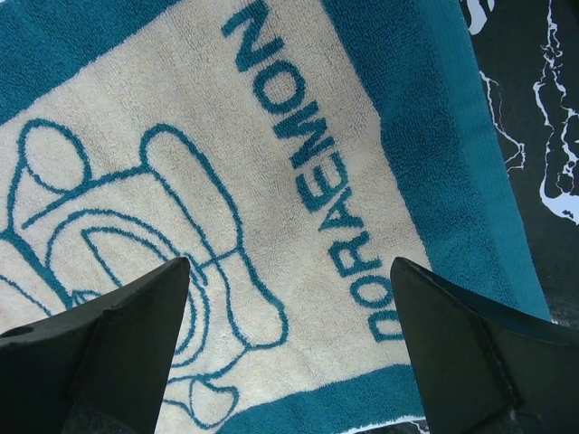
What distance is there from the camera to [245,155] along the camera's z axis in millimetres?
197

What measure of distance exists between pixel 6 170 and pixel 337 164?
20.3 cm

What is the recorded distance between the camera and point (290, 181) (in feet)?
0.651

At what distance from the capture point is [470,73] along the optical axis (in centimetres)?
16.9

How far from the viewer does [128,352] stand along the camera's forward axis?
0.095 meters

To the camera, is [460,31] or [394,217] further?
[394,217]

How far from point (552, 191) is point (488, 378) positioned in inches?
6.01

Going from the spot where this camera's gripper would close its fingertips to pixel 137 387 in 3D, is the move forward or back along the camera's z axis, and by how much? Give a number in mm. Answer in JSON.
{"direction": "back", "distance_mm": 49}

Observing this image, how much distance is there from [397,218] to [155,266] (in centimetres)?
15.4

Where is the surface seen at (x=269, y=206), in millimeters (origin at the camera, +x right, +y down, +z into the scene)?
(-14, -8, 205)

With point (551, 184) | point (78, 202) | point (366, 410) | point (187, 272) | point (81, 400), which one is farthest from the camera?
point (366, 410)

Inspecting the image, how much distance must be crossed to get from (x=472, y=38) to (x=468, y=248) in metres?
0.108

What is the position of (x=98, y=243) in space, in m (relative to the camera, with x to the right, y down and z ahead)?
(-0.126, 0.015, 0.228)

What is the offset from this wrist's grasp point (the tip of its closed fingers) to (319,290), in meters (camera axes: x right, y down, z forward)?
(0.018, 0.024, 0.072)

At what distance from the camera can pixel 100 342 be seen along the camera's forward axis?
0.081 m

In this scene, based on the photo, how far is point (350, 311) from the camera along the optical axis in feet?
0.733

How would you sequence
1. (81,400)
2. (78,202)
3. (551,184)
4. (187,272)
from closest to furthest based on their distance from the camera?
(81,400)
(187,272)
(551,184)
(78,202)

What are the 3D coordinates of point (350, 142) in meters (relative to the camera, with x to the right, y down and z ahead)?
(0.030, -0.041, 0.186)

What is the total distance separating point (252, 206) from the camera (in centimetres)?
20.7

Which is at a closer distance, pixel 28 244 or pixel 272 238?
pixel 272 238

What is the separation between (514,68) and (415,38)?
50mm

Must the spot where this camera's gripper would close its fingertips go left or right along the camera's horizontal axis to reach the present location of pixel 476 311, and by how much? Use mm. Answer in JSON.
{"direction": "right", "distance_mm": 47}

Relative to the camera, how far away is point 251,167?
19.9 centimetres

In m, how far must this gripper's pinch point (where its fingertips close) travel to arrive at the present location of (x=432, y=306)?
0.062

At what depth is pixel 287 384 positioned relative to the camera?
0.828 ft

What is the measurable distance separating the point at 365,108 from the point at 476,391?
13.7 centimetres

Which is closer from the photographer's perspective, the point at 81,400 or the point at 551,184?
the point at 81,400
